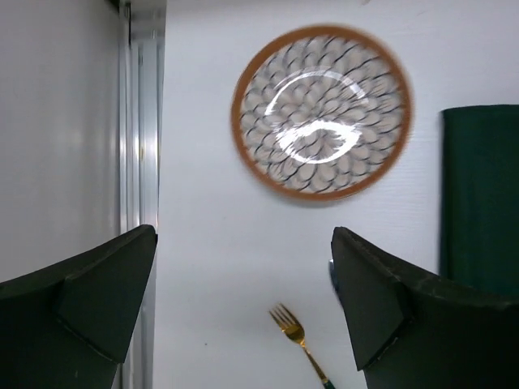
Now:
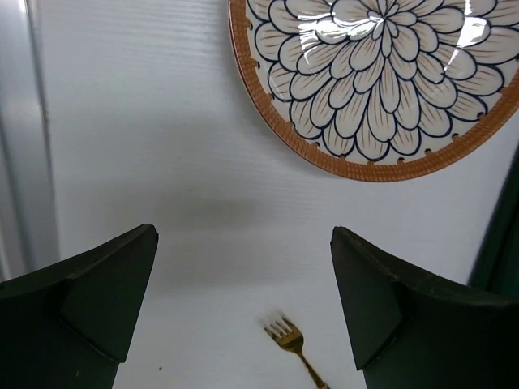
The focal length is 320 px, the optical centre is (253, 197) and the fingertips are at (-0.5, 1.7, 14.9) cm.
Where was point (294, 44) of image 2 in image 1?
[270, 137]
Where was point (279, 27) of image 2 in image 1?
[261, 131]
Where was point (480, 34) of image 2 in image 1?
[375, 119]
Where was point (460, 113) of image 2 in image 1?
[372, 160]
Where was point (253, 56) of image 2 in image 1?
[245, 145]
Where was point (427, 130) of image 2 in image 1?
[354, 172]
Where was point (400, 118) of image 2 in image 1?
[337, 168]
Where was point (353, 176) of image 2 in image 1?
[304, 198]
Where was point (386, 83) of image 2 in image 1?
[326, 150]
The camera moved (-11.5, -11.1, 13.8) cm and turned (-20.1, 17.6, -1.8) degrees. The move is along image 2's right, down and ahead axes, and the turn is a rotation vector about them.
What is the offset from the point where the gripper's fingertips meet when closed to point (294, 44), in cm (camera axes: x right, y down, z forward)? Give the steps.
Same point in image 1: (270, 137)
Lens distortion: small
Without the rotation = (270, 137) rotated by (20.1, -17.6, 1.8) degrees = (168, 0)
Disparity in x = 168 − 294 = -126 px
Pixels from centre = 168 − 253 = -85 px
Depth = (focal length × move right − pixels from centre × move ahead) / disparity = (320 × (-11.5) − (-85) × 13.8) / (-126) = (-3680 − (-1173)) / (-126) = -2507 / (-126) = 19.9 cm
Right of the camera = (x − centre x) × depth / focal length = (294 − 253) × 19.9 / 320 = 2.5 cm
Down from the camera = (y − centre y) × depth / focal length = (44 − 197) × 19.9 / 320 = -9.5 cm
From the fingertips = (right, down, depth) − fingertips = (2.5, -9.5, 19.9) − (-0.5, 1.7, 14.9) = (3.0, -11.2, 5.0) cm
Would the fingertips close on that exact spot? no
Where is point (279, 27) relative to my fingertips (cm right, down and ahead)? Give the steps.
Same point in image 1: (261, 131)
Lens distortion: small
Without the rotation = (261, 131) rotated by (20.1, -17.6, 1.8) degrees = (157, -10)
Disparity in x = 157 − 279 = -122 px
Pixels from centre = 157 − 253 = -96 px
Depth = (focal length × move right − pixels from centre × move ahead) / disparity = (320 × (-11.5) − (-96) × 13.8) / (-122) = (-3680 − (-1324.8)) / (-122) = -2355.2 / (-122) = 19.3 cm
Right of the camera ≈ 1.6 cm
Down from the camera ≈ -10.4 cm
From the fingertips = (right, down, depth) − fingertips = (1.6, -10.4, 19.3) − (-0.5, 1.7, 14.9) = (2.1, -12.1, 4.4) cm
Would the fingertips close on that exact spot? no
